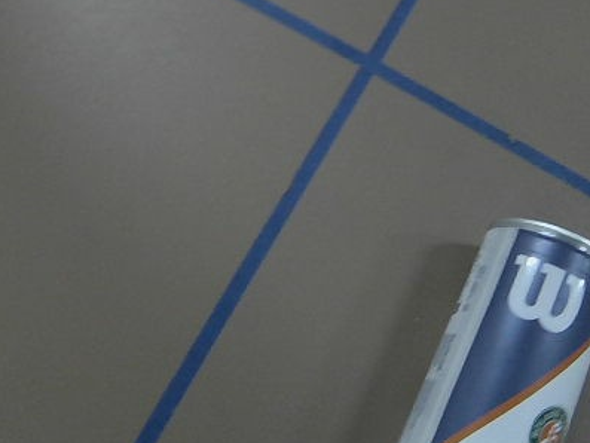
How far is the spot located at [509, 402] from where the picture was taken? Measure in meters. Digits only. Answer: 0.328
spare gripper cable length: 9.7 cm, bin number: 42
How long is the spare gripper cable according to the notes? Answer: 9.7 cm
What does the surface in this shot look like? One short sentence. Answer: It's a plain grey-brown surface with blue lines crossing on it.
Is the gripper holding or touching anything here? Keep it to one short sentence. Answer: No gripper is visible in the frame, so nothing is seen being held or touched.
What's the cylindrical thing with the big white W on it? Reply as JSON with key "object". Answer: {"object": "Wilson tennis ball can"}
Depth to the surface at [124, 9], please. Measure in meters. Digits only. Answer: 0.440
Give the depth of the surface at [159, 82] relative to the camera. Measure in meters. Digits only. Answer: 0.431
